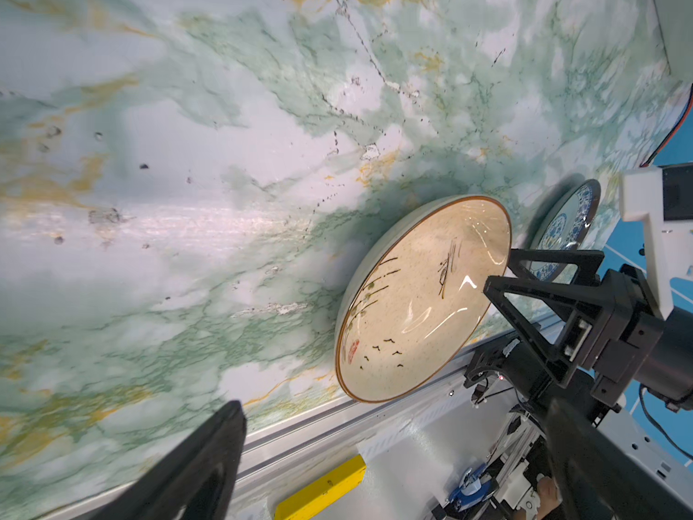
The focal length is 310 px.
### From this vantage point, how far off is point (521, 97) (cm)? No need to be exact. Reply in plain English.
From the lens, point (521, 97) is about 22 cm away.

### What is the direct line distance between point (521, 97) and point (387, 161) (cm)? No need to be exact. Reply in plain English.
Point (521, 97) and point (387, 161) are 13 cm apart.

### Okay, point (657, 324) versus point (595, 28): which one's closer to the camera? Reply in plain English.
Looking at point (657, 324) and point (595, 28), what sits nearer the lens is point (657, 324).

